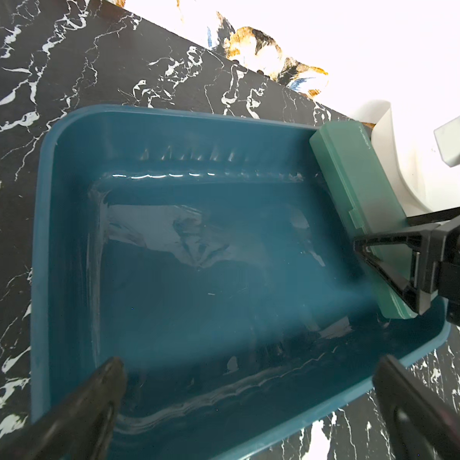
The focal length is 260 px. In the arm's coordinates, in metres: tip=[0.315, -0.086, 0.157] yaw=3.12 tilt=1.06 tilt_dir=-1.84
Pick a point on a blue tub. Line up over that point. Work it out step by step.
Blue tub: at (197, 273)
Where the gripper would land: (180, 380)
Offset right in the picture: about 0.004 m
Offset up in the picture: about 0.084 m
Picture right, in the arm's axes = (cos(yaw), sin(yaw)) = (cos(3.12), sin(3.12)) = (-1.000, 0.022)
Picture up, in the arm's axes = (-sin(yaw), cos(yaw)) = (-0.022, -1.000)
Move = offset right * picture right + offset up * picture up = 0.004 * (-1.000, 0.022) + 0.084 * (-0.022, -1.000) = (-0.006, -0.084) m
Goal = tip + move = (0.315, -0.086) + (-0.006, -0.084) = (0.309, -0.170) m
Length of the move = sqrt((-0.006)^2 + (-0.084)^2) = 0.084 m
Already lined up (within 0.02 m)? 0.084 >= 0.02, so no
